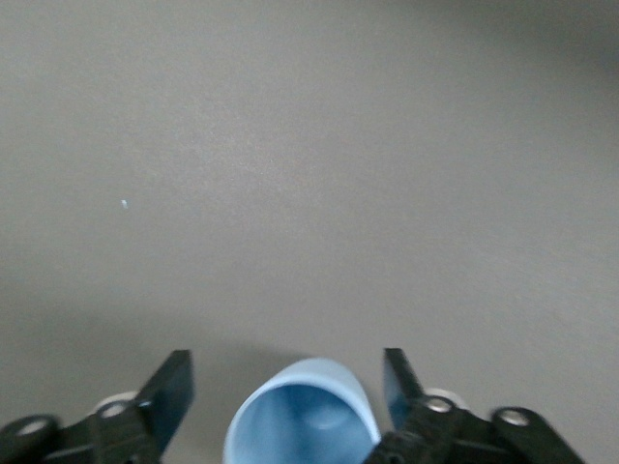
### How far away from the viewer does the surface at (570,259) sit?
0.294 m.

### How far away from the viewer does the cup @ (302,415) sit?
0.286 m.

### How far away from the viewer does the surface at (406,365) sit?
0.137 m.

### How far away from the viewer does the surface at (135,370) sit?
0.307 m.

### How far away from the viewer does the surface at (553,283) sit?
0.292 m.

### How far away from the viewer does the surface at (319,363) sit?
0.287 m.

